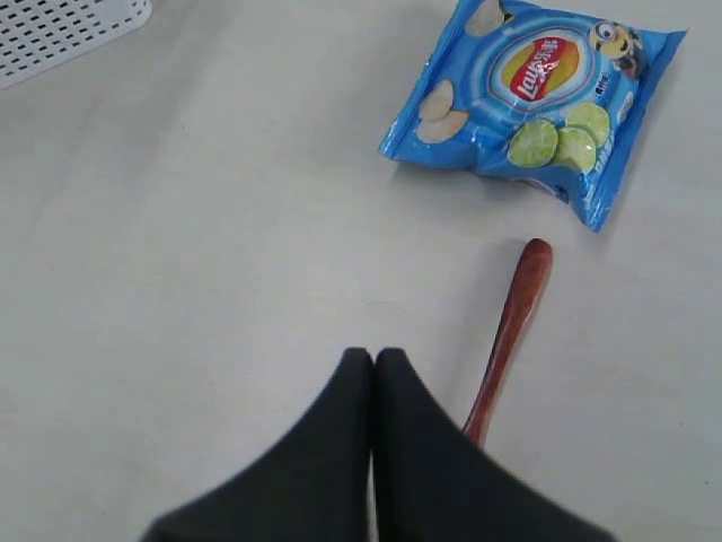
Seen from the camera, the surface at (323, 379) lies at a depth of twenty-nine centimetres.
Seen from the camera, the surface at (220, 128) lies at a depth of thirty-five centimetres.
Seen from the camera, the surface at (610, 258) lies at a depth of thirty centimetres.
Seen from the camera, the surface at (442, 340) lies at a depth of twenty-nine centimetres.
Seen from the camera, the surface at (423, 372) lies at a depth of twenty-nine centimetres.
